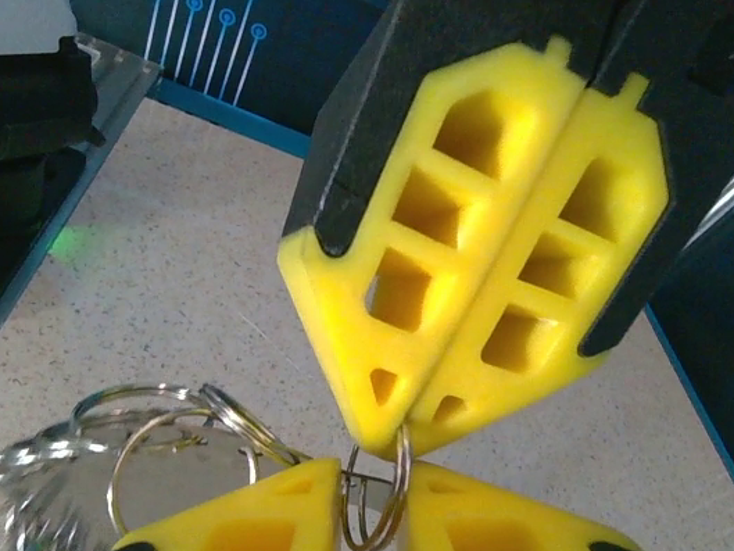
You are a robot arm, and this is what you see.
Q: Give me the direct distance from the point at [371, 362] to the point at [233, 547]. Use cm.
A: 3.0 cm or so.
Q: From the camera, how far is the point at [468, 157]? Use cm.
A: Depth: 7.7 cm.
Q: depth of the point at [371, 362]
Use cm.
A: Close to 7.8 cm.
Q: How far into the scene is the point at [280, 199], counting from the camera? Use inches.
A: 22.4 in.
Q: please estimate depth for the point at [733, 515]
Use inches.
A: Around 21.5 in.
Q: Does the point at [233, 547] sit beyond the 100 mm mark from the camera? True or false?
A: False
